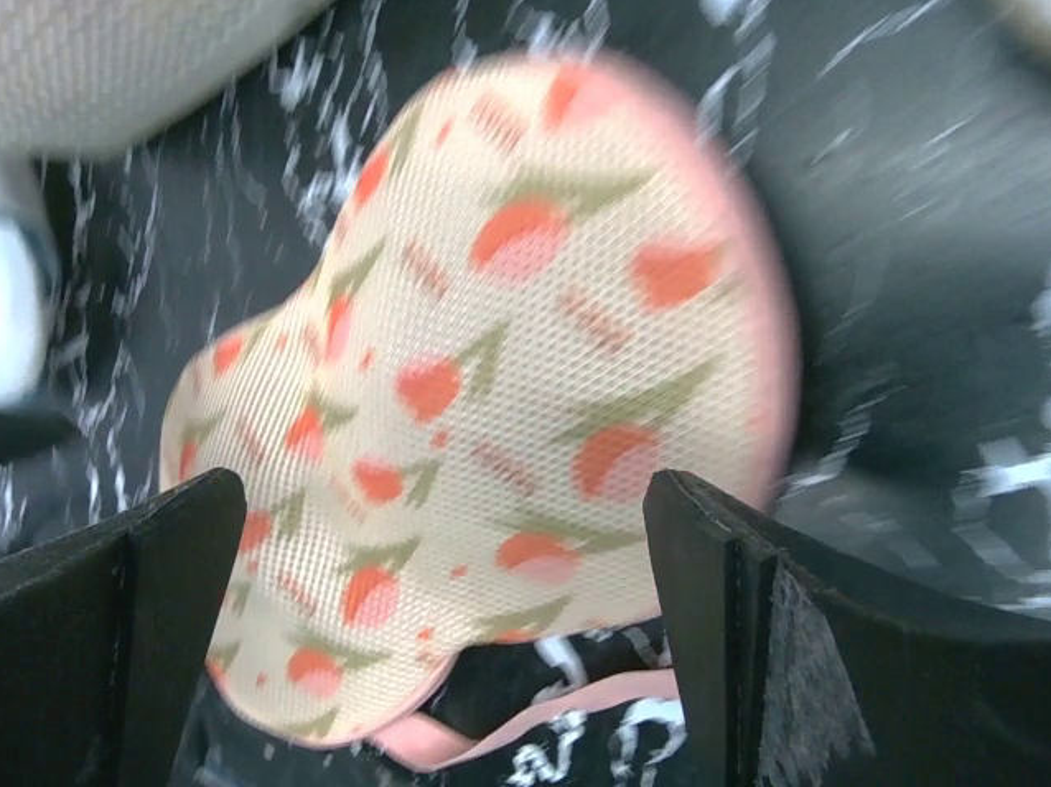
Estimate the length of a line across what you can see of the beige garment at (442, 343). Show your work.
Physical size ≈ 16.8 cm
Edge pixels: (367, 165), (565, 632)
Apparent size = √((565 − 367)² + (632 − 165)²) = 507 px
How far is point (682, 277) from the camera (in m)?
0.174
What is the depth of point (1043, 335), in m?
0.173
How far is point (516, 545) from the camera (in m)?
0.225
